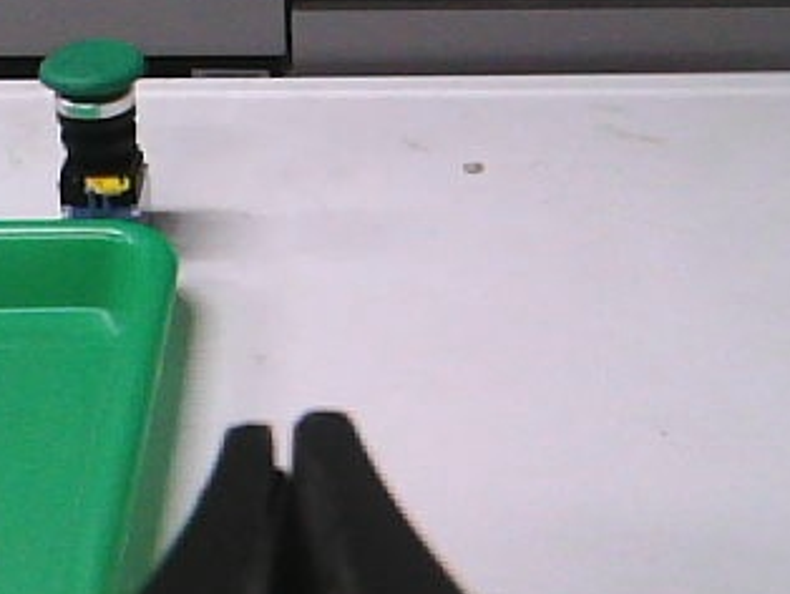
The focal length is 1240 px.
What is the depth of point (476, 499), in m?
0.357
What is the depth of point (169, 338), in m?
0.427
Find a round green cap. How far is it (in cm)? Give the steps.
Pixel: (89, 71)
Edges: (41, 70), (144, 70)
Size in the image = 144 − 41 = 103 px
True size ≈ 3.6 cm
Depth = focal length × true size ÷ size in the image = 1240 × 3.6 ÷ 103 = 43.3 cm
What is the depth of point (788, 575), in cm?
33.0
